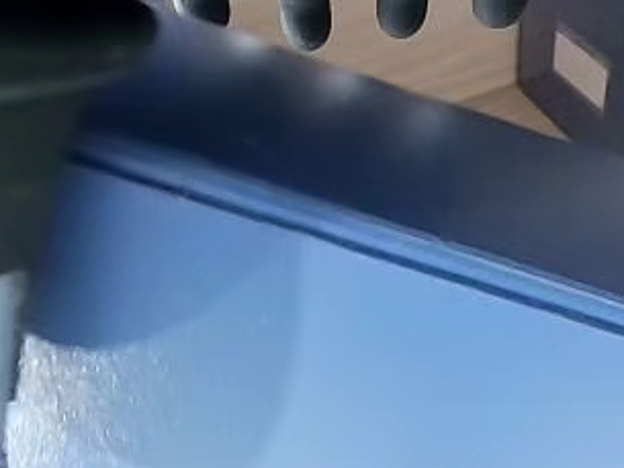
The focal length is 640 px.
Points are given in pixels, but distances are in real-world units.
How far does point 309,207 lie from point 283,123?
0.064ft

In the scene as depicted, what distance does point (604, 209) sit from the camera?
0.130 meters

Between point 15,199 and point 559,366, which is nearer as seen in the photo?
point 15,199

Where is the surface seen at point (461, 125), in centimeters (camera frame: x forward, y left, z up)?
(13.7, -3.2, 2.3)

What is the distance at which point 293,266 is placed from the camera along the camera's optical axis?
106 mm

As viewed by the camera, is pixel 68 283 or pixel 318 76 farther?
pixel 318 76

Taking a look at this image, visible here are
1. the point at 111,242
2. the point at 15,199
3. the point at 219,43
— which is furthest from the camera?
the point at 219,43

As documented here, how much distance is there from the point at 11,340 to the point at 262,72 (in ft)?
0.222

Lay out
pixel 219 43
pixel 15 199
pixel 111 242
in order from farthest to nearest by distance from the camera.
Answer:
pixel 219 43 > pixel 111 242 > pixel 15 199

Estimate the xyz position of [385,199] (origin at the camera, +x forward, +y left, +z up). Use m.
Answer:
(0.110, -0.012, 0.006)

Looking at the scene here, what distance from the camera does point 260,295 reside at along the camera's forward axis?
4.30 inches

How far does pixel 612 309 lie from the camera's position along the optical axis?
0.111 metres

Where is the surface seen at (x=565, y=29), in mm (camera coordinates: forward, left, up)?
(587, -230, 187)

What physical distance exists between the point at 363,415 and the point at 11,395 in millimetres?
61

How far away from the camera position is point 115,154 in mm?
96

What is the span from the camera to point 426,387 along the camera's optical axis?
120 millimetres

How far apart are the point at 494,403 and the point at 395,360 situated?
20mm

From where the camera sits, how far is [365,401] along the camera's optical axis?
0.121m

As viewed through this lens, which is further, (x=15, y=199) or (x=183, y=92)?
(x=183, y=92)

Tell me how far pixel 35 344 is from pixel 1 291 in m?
0.045

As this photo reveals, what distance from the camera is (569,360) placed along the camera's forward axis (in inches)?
4.57

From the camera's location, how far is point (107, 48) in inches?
2.45

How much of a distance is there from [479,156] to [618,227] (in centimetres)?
2.9
